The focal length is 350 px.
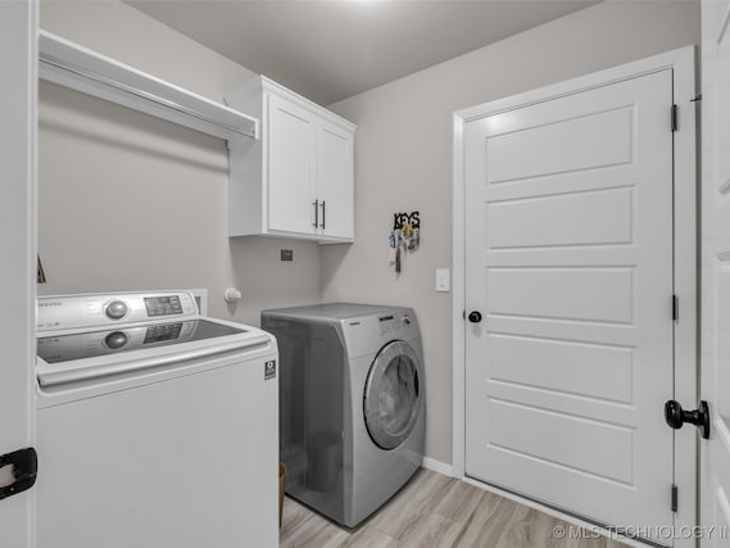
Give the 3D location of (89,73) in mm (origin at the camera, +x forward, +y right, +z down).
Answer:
(1408, -1071, -779)

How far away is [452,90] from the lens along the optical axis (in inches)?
82.7

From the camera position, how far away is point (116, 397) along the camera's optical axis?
3.06 feet

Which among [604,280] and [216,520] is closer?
[216,520]

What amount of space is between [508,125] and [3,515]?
2.18 meters

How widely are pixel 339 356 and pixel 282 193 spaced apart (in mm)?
965

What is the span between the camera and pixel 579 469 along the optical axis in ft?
5.51

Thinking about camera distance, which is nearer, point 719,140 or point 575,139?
point 719,140

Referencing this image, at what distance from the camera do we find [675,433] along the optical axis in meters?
1.45

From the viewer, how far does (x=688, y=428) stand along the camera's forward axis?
1.42 m

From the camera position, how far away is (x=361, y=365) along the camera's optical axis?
1706 millimetres

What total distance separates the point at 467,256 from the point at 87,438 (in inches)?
69.7

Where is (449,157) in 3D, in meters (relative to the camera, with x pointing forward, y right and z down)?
(2.08, 0.51, -0.70)

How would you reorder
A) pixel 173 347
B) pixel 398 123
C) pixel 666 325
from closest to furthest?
pixel 173 347 < pixel 666 325 < pixel 398 123

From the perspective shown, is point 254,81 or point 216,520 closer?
point 216,520

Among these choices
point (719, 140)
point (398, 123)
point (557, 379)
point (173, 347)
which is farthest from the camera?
point (398, 123)

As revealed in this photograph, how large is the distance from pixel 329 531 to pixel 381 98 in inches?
100

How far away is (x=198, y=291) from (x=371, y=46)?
1670mm

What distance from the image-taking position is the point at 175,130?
1890 mm

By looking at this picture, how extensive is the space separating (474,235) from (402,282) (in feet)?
1.84

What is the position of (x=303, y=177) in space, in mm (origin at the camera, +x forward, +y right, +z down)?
(2118, -365, -575)

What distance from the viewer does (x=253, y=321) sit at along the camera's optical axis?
2.23 m

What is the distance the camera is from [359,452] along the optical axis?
1.68m
